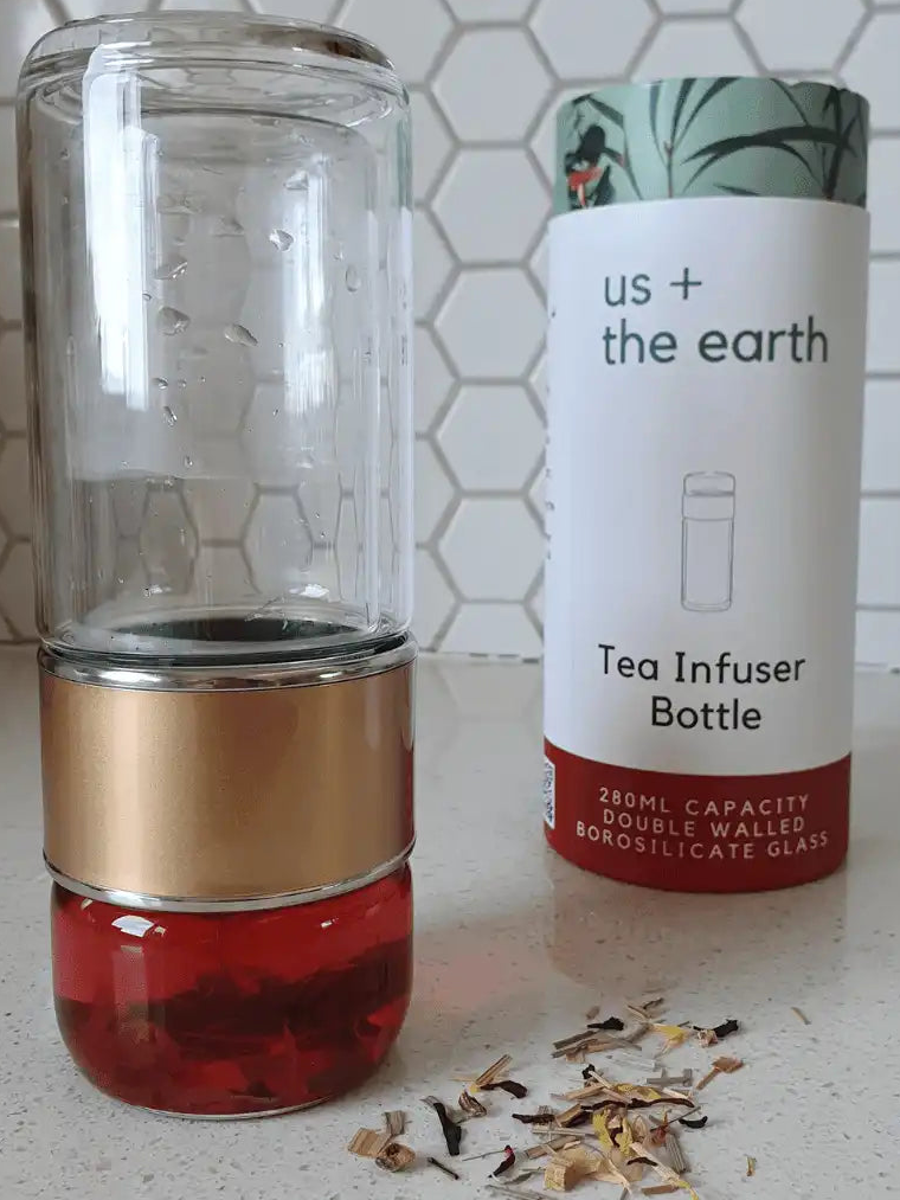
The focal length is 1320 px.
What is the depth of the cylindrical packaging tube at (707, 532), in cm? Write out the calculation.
Opposite edges: (712, 77), (697, 890)
True size ≈ 29.2 cm
Size in pixels = √((712 - 697)² + (890 - 77)²) = 813 px
Distance from the camera = focal length · true size / size in pixels = 1320 · 29.2 / 813 = 47.4 cm
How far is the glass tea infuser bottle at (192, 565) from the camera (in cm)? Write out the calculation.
Opposite edges: (212, 10), (233, 1120)
True size ≈ 29.6 cm
Size in pixels = √((233 - 212)² + (1120 - 10)²) = 1110 px
Distance from the camera = focal length · true size / size in pixels = 1320 · 29.6 / 1110 = 35.2 cm
